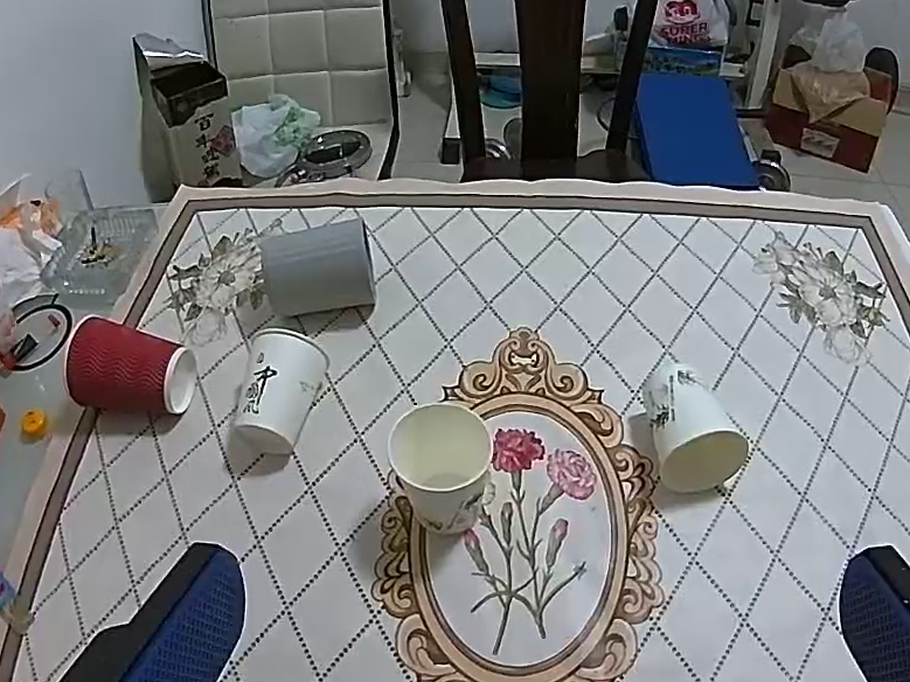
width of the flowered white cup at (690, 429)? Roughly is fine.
6 centimetres or so.
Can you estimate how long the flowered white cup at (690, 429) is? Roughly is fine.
Somewhere around 11 centimetres.
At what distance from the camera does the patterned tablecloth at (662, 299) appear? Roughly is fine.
Looks like 71 centimetres.
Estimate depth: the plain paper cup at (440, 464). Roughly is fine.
It's 49 centimetres away.
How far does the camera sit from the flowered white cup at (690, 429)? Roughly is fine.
Depth: 53 centimetres.
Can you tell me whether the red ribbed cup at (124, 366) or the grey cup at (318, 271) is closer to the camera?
That's the red ribbed cup.
